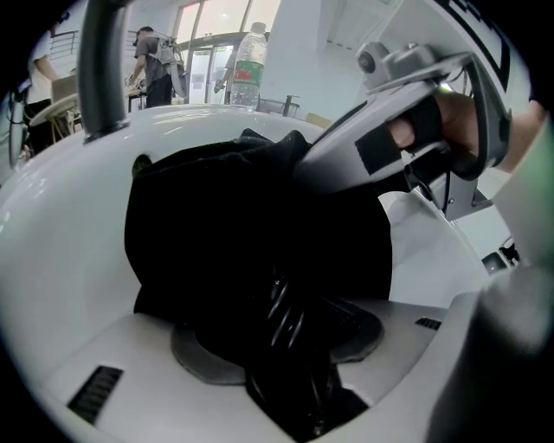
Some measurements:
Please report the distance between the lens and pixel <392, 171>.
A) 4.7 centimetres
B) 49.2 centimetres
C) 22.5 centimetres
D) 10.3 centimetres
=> A
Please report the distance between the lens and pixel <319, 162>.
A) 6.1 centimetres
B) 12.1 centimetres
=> A
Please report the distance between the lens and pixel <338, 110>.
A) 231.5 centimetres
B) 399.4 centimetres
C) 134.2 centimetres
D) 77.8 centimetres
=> A
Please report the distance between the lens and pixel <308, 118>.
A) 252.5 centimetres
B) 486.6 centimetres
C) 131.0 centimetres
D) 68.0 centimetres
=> A
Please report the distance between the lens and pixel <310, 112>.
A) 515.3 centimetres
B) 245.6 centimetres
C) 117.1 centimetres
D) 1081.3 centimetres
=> B
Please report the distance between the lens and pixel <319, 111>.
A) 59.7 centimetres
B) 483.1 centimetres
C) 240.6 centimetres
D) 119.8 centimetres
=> C
